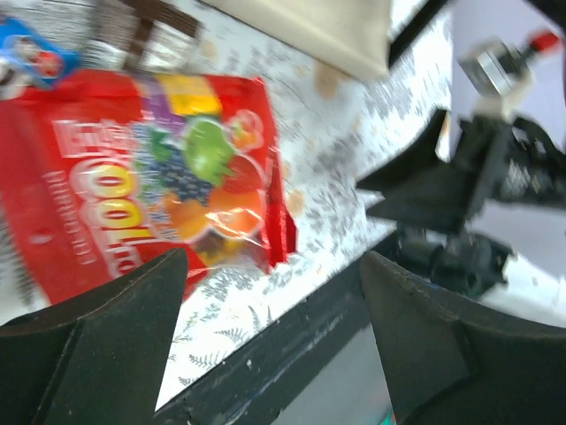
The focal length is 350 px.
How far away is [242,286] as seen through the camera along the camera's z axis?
0.33 meters

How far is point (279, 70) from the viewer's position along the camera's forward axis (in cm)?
32.3

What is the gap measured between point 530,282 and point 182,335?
16.91 inches

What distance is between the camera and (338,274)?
45.1cm

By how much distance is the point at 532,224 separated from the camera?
66.9 centimetres

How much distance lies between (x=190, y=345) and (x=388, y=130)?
0.38 metres

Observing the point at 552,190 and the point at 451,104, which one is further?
the point at 451,104

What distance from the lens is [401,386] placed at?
0.10 meters

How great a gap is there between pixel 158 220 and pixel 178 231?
0.01 m

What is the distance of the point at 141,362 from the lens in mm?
102

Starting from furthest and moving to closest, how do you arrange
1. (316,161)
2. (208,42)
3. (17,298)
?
1. (316,161)
2. (208,42)
3. (17,298)

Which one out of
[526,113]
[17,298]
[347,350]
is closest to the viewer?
[17,298]

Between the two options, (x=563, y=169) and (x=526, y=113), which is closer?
(x=563, y=169)

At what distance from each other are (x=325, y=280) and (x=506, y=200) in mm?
212

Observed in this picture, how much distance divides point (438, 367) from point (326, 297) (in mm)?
369

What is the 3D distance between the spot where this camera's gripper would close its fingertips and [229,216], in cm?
6.2

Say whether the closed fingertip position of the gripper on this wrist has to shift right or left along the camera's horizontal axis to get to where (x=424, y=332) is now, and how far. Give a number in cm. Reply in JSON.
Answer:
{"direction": "right", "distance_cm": 3.9}

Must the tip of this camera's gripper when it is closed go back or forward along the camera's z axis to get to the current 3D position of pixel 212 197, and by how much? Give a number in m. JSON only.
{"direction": "forward", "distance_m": 0.050}

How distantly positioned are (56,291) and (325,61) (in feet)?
1.05

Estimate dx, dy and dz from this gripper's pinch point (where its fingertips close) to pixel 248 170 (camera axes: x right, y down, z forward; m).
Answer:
(-0.016, -0.046, 0.065)

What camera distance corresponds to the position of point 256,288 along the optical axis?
346 mm

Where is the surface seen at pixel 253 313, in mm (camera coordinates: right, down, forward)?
(-23, 98, 348)

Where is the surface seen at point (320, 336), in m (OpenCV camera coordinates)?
(0.057, 0.153, 0.442)

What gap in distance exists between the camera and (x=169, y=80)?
19.8 centimetres

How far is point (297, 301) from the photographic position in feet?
1.30

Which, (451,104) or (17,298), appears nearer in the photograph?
(17,298)

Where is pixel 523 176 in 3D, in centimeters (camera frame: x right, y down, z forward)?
(21.5, -3.4, 29.9)
